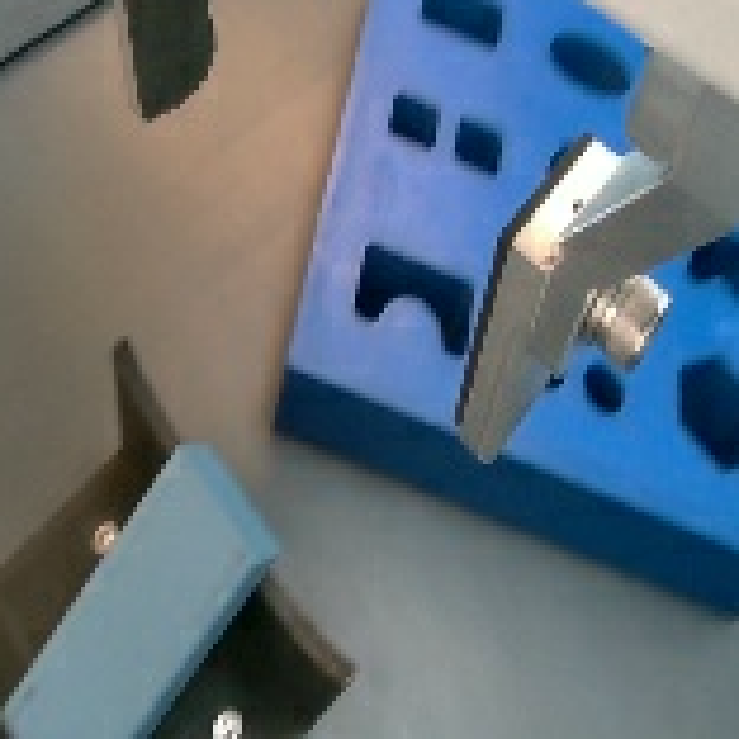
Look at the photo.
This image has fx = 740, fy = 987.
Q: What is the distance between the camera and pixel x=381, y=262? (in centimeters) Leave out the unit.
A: 34.2
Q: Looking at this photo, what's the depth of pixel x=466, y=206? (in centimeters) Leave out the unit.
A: 35.4
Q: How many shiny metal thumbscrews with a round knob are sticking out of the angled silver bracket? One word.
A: One
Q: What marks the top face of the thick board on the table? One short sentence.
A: It has cutouts in various shapes, including rectangles, an oval and an arch-like notch.
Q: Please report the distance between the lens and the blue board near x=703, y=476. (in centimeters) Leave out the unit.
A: 33.2
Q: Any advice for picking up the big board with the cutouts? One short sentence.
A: Grip it by its outer edges and keep the metal bracket above it clear.
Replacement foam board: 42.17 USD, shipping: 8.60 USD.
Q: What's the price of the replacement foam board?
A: 42.17 USD
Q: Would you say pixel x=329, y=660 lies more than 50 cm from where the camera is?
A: no
